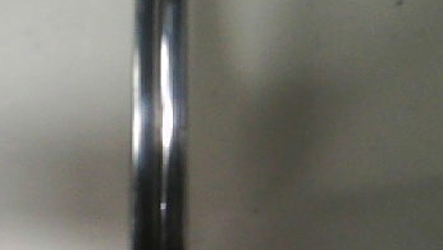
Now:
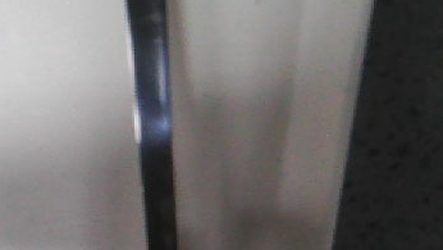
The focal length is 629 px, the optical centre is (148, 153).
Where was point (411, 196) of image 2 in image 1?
out of view
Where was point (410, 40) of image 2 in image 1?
out of view
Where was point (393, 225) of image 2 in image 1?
out of view
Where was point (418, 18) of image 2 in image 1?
out of view
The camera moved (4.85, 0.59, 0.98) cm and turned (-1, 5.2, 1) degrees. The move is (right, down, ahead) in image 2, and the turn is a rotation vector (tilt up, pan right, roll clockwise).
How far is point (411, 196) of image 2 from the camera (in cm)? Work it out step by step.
In image 1: out of view, so can't triangulate
Estimated depth ≈ 13.3 cm
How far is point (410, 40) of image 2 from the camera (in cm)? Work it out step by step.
In image 1: out of view, so can't triangulate
Estimated depth ≈ 12.3 cm
